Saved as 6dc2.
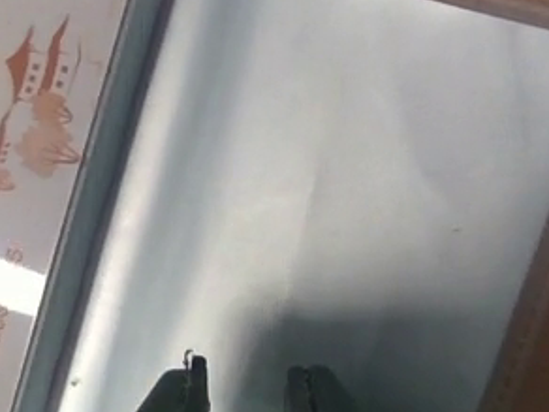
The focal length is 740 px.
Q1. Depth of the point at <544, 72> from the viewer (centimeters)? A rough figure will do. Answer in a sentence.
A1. The point at <544, 72> sits 9 centimetres from the camera.

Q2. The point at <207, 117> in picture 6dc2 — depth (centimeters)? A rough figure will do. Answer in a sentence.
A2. The point at <207, 117> in picture 6dc2 is at a depth of 10 centimetres.

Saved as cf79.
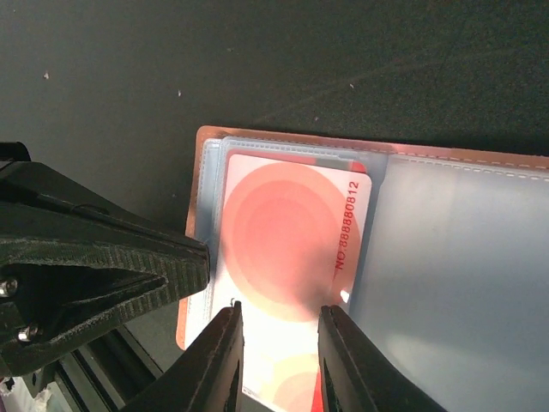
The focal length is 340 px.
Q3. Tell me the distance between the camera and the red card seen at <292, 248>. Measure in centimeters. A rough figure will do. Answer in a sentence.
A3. From the viewpoint of this photo, the red card seen at <292, 248> is 11 centimetres away.

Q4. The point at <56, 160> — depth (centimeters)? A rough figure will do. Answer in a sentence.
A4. The point at <56, 160> appears at a camera distance of 25 centimetres.

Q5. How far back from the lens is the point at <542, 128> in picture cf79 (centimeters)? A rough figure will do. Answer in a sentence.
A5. The depth of the point at <542, 128> in picture cf79 is 8 centimetres.

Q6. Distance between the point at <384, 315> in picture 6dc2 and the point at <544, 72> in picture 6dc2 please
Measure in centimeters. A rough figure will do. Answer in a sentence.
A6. The distance from the point at <384, 315> in picture 6dc2 to the point at <544, 72> in picture 6dc2 is 4 centimetres.

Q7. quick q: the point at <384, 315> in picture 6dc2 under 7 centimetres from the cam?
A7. no

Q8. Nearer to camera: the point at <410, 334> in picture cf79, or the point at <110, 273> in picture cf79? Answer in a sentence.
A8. Weighing the point at <410, 334> in picture cf79 against the point at <110, 273> in picture cf79 for camera distance, the nearer is the point at <410, 334> in picture cf79.

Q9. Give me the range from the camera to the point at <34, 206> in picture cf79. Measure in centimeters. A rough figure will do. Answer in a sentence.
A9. The camera sees the point at <34, 206> in picture cf79 at a depth of 12 centimetres.

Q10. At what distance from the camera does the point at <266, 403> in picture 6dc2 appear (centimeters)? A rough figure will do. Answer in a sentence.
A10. The point at <266, 403> in picture 6dc2 is at a depth of 10 centimetres.

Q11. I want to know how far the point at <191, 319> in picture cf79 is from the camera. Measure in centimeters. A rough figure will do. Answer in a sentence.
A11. The z-distance from the camera to the point at <191, 319> in picture cf79 is 15 centimetres.

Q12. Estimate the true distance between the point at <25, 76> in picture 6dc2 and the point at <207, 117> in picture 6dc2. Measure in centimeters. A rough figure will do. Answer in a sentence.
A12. From the point at <25, 76> in picture 6dc2 to the point at <207, 117> in picture 6dc2 it is 3 centimetres.

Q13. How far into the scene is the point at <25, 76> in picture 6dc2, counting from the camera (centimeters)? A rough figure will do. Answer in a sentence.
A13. The estimated depth of the point at <25, 76> in picture 6dc2 from the camera is 10 centimetres.

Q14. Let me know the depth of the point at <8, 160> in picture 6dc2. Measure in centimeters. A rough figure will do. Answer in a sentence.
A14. Seen from the camera, the point at <8, 160> in picture 6dc2 lies at a depth of 11 centimetres.

